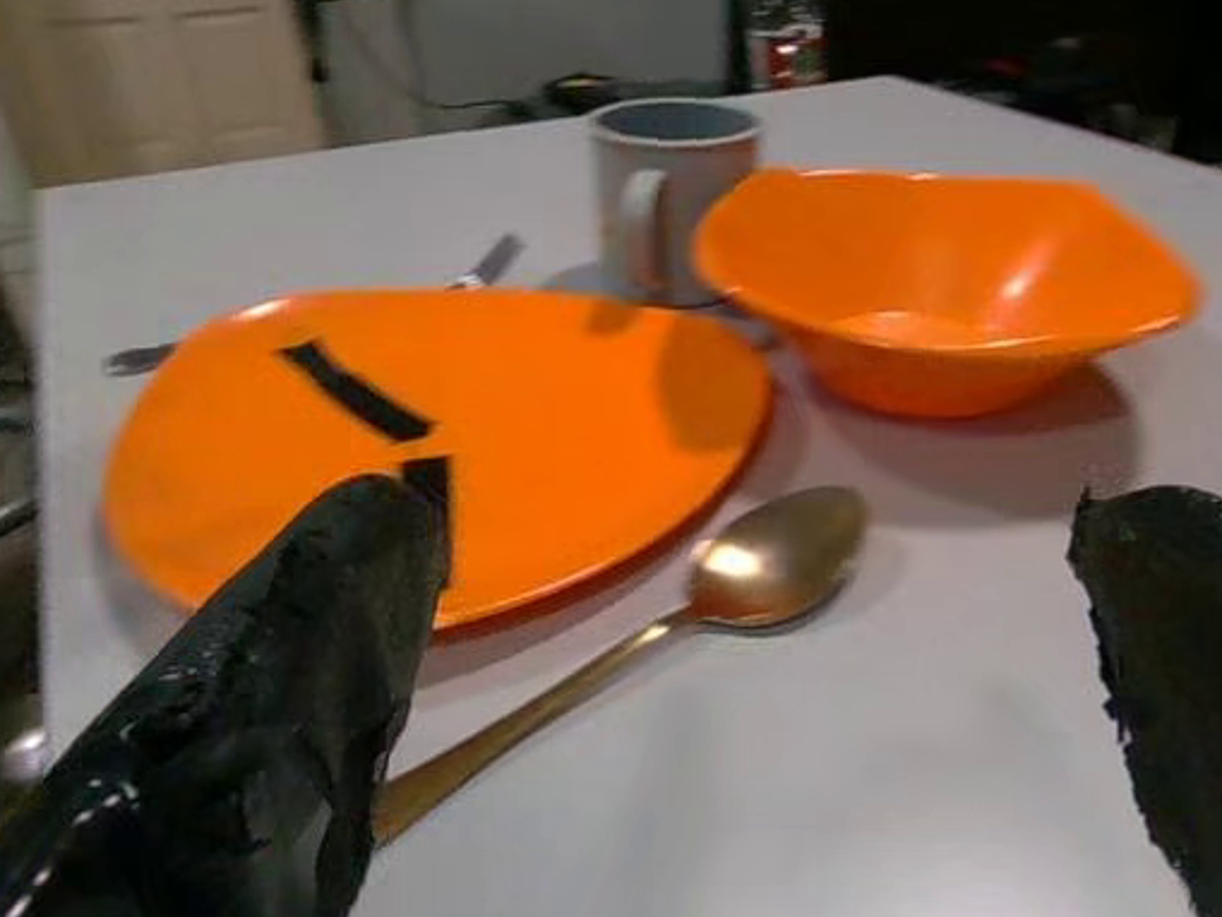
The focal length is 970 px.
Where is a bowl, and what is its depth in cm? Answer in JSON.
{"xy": [939, 296], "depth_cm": 43.9}
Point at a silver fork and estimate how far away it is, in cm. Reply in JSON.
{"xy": [133, 361], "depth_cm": 41.4}
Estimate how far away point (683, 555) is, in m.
0.307
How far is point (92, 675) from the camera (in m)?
0.261
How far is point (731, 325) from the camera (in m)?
0.447
